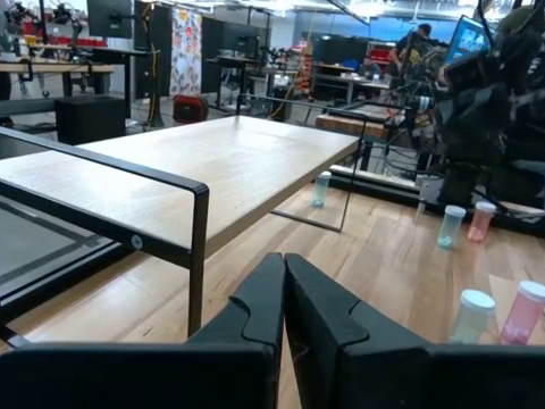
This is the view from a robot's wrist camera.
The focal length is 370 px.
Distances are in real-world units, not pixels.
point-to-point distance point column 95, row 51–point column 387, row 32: 2.66 meters
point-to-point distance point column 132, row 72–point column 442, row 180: 3.06 meters
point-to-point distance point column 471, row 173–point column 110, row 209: 0.63 meters
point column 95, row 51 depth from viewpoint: 2.89 meters
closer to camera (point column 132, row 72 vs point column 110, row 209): point column 110, row 209
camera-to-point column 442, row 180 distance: 0.76 meters
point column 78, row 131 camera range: 2.52 meters
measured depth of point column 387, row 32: 3.59 meters
